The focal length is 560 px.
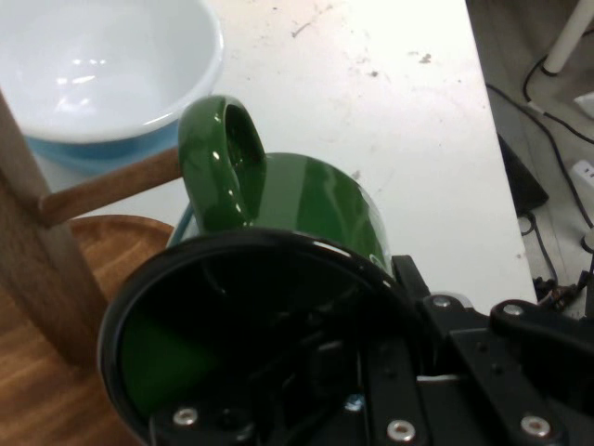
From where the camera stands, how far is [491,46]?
4.393 ft

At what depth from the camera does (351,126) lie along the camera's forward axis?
408mm

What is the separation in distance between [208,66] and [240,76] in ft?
0.32

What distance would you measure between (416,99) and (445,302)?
0.31 m

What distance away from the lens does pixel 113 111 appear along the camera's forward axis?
383 millimetres

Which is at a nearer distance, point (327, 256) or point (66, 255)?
point (327, 256)

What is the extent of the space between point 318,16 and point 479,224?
22.2 centimetres

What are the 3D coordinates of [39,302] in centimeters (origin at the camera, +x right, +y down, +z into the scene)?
(-9.6, 3.0, 21.0)

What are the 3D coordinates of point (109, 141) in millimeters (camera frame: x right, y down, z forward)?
(-98, -42, 294)

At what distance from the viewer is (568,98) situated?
127.0 centimetres

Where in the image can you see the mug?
(277,223)

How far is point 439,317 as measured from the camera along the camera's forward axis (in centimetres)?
14.1

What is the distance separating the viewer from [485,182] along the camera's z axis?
394 millimetres

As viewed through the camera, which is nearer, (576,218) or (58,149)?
(58,149)

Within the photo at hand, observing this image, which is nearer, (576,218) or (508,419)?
(508,419)

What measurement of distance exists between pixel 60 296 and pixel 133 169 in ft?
0.26

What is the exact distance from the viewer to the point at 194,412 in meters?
0.11

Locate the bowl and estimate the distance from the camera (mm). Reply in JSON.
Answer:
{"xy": [102, 65], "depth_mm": 386}

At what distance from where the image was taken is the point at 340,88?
0.43 m

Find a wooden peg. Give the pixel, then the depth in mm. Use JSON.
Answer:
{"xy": [102, 190], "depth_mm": 167}
